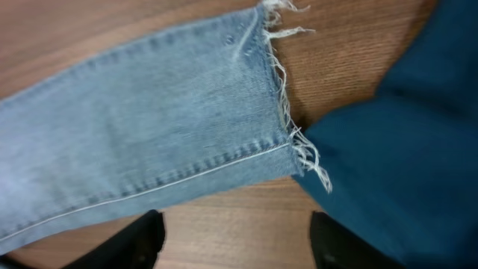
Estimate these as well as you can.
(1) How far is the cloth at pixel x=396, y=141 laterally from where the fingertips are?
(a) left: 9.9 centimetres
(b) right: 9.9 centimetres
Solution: (b) right: 9.9 centimetres
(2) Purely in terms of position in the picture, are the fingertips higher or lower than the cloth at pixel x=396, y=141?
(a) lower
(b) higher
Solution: (a) lower
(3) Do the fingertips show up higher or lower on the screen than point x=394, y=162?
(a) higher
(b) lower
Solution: (b) lower
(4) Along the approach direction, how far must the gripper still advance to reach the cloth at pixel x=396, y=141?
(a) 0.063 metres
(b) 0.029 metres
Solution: (a) 0.063 metres
